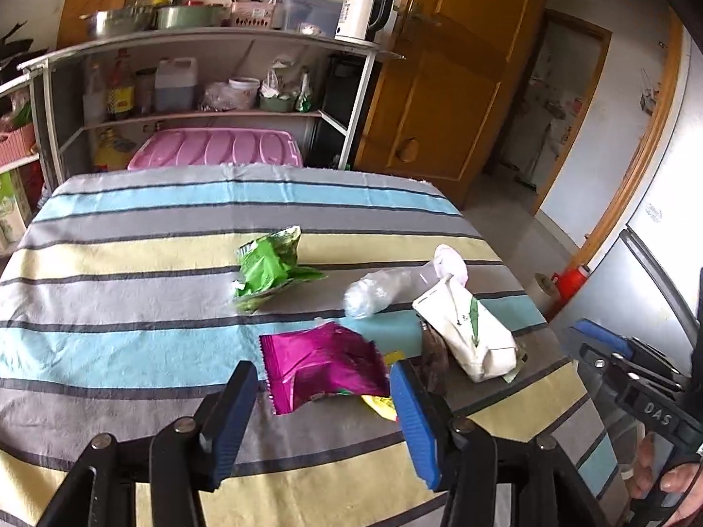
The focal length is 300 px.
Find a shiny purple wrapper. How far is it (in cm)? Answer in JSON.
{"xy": [321, 368], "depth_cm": 15.4}
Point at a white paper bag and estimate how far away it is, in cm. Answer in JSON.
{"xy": [465, 329], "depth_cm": 20.7}
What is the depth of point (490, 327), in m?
0.197
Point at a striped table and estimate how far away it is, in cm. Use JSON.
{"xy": [108, 256], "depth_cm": 21.5}
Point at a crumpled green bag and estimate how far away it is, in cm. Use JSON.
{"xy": [268, 268], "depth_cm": 20.0}
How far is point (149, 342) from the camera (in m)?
0.175
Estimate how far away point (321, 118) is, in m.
1.124
